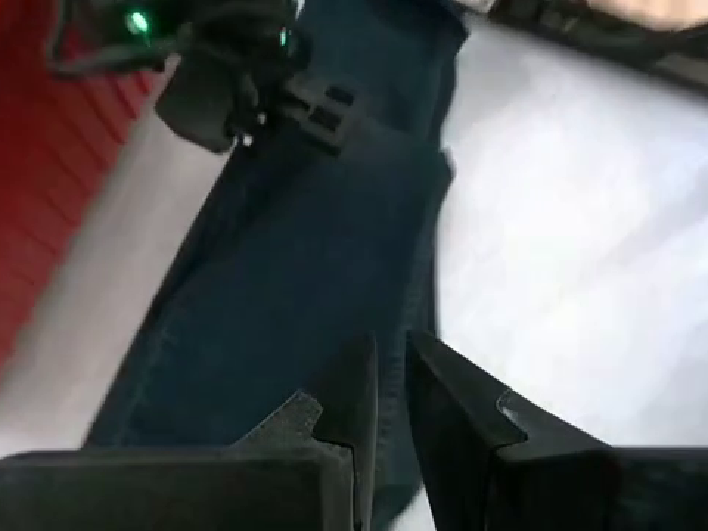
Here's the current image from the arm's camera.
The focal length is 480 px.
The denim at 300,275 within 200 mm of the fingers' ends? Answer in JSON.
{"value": false}
